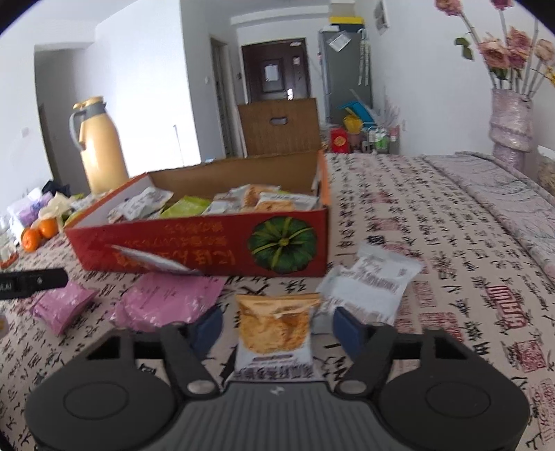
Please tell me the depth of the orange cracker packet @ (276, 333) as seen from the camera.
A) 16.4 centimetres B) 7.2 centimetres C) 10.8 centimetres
A
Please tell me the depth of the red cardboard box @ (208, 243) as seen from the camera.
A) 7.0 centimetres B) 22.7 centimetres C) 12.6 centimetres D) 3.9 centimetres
B
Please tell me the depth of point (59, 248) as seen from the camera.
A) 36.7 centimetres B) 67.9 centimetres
A
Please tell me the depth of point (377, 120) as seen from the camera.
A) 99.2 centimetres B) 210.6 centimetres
B
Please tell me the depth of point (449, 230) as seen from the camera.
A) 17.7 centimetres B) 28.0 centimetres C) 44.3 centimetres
B
